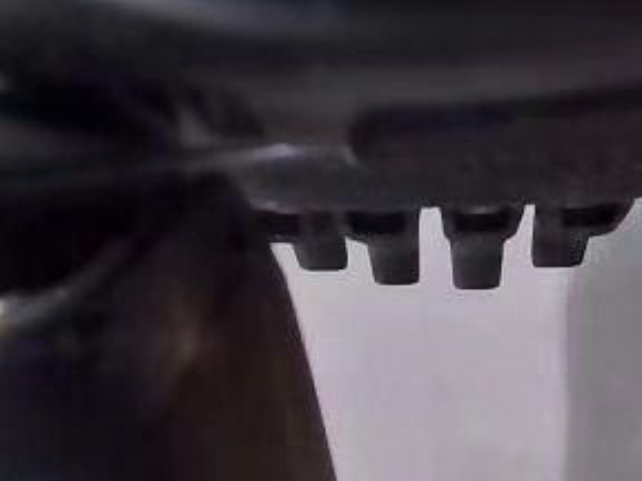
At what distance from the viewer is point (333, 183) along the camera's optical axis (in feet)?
0.23

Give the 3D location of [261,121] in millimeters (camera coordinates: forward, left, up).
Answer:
(61, 5, 10)

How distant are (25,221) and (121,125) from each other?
1.1cm

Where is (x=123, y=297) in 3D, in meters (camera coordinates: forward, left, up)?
(0.056, 0.016, -0.005)

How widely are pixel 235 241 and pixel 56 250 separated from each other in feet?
0.05

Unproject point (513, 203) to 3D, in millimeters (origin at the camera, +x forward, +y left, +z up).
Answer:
(82, -24, 4)

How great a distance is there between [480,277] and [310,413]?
6.8 centimetres

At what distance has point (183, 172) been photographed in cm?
6.3

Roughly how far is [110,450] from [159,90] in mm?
30

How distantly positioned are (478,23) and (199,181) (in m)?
0.03

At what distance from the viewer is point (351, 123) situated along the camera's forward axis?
61 mm

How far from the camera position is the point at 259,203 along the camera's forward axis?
75 millimetres

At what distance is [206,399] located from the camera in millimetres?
61

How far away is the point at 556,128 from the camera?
62 millimetres

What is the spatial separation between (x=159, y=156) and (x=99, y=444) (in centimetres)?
2.5

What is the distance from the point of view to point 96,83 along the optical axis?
59 millimetres

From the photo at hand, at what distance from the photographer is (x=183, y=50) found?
0.183 ft

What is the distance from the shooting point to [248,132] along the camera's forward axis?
0.06 meters
